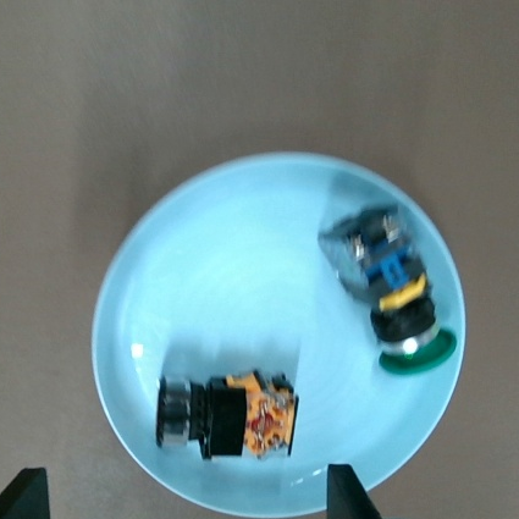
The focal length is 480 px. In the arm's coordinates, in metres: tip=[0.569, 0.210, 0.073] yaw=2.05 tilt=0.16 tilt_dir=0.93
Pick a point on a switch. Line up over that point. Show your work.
Switch: at (228, 417)
Spot straight below the gripper: (189, 408)
Error right in the image ≈ 0.018 m
Error up in the image ≈ -0.005 m
Image right, in the arm's axes = (cos(yaw), sin(yaw)) = (cos(2.05), sin(2.05)) = (-0.461, 0.887)
Image up, in the arm's axes = (-sin(yaw), cos(yaw)) = (-0.887, -0.461)
Move = error right × image right + error up × image up = 0.018 × (-0.461, 0.887) + (-0.005) × (-0.887, -0.461) = (-0.004, 0.018) m
Target = tip + move = (0.569, 0.210) + (-0.004, 0.018) = (0.565, 0.228) m
Length of the move = √((-0.004)² + 0.018²) = 0.018 m
Lined up before the move (within 0.02 m)? 0.018 < 0.02, so yes
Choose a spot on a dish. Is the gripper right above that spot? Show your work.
Dish: at (216, 293)
Spot straight below the gripper: (189, 408)
Error right in the image ≈ 0.015 m
Error up in the image ≈ 0.046 m
Image right, in the arm's axes = (cos(yaw), sin(yaw)) = (cos(2.05), sin(2.05)) = (-0.461, 0.887)
Image up, in the arm's axes = (-sin(yaw), cos(yaw)) = (-0.887, -0.461)
Move = error right × image right + error up × image up = 0.015 × (-0.461, 0.887) + 0.046 × (-0.887, -0.461) = (-0.048, -0.008) m
Target = tip + move = (0.569, 0.210) + (-0.048, -0.008) = (0.521, 0.202) m
Length of the move = √((-0.048)² + (-0.008)²) = 0.049 m
Lined up (within 0.02 m)? 0.049 ≥ 0.02, so no
